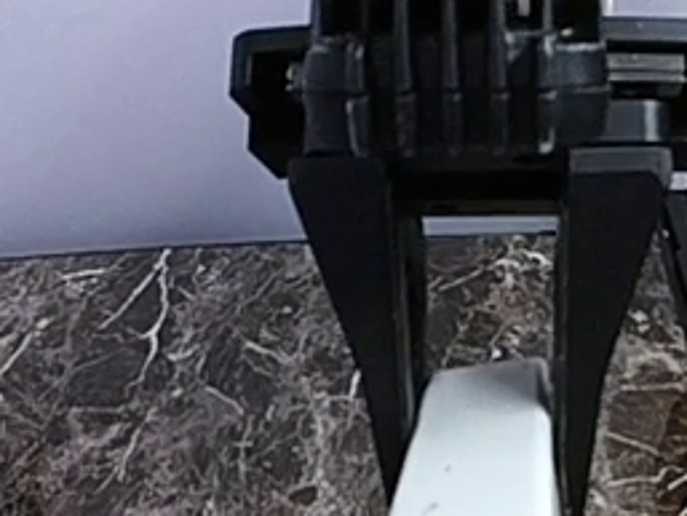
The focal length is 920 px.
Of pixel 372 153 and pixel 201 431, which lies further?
pixel 201 431

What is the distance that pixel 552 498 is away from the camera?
0.146m

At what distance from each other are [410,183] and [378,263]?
0.073 ft

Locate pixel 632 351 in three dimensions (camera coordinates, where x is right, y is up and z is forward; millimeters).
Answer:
(192, -61, 588)

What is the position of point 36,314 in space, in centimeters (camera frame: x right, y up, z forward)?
(-25.2, -4.0, 72.3)

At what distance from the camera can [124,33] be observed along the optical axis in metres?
0.770

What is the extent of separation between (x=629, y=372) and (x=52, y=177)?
564mm

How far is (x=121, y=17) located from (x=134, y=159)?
0.133m

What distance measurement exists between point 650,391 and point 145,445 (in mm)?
323

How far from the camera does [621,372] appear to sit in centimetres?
56.9

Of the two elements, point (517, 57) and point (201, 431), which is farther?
point (201, 431)

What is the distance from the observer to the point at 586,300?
172mm

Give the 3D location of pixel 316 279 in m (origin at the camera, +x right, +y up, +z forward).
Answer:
(-0.020, -0.016, 0.709)

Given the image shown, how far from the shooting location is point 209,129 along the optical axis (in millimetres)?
807

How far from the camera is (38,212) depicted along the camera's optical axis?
2.864 ft

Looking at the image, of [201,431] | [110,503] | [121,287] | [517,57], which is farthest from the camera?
[121,287]

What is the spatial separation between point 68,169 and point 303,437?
16.57 inches

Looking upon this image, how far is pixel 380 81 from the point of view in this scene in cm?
16.6

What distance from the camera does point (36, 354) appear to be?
0.671 meters

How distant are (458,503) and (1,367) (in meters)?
0.591

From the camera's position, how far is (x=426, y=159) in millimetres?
182

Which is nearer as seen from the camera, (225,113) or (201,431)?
(201,431)

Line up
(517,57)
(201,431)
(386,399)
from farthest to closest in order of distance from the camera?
(201,431)
(386,399)
(517,57)
